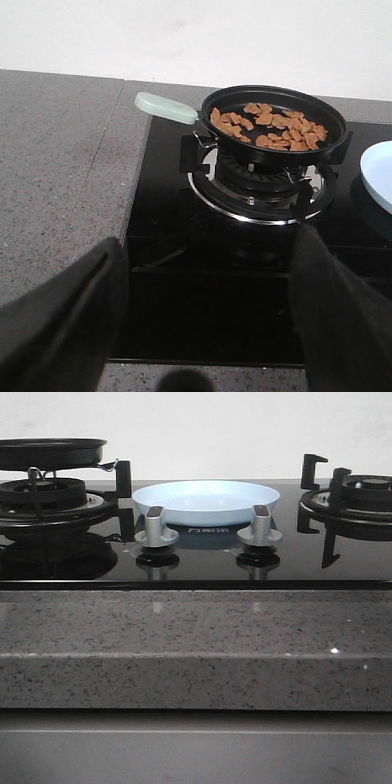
* **the spot at (260, 210) observed depth:** 42.6 cm
* **the black frying pan at (276, 128) distance to camera:** 46.4 cm
* **depth offset the spot at (285, 69) relative to the spot at (157, 213):** 25.1 cm
* **front-most of the spot at (2, 84), the spot at (277, 356):** the spot at (277, 356)
